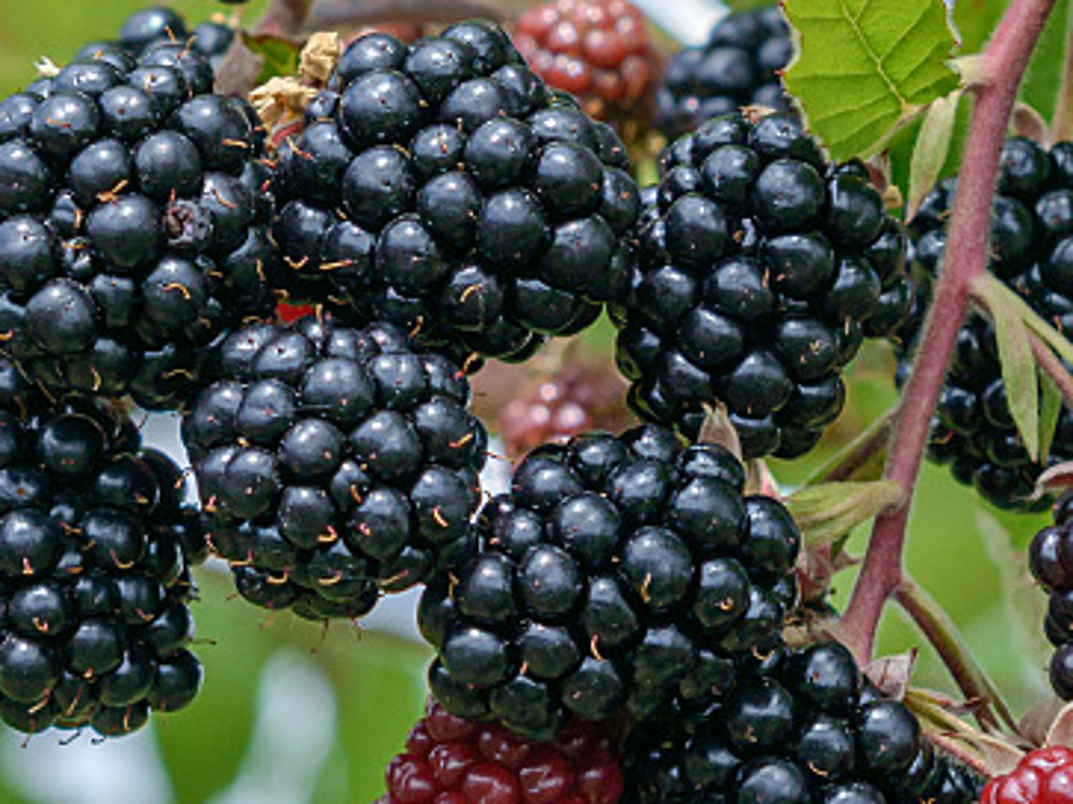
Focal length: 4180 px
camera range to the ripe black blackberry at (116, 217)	22.6 centimeters
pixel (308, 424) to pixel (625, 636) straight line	2.0 centimeters
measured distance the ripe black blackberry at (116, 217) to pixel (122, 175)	0.3 centimeters
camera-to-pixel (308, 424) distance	22.2 centimeters
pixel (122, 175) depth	22.7 centimeters
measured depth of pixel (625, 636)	22.2 centimeters
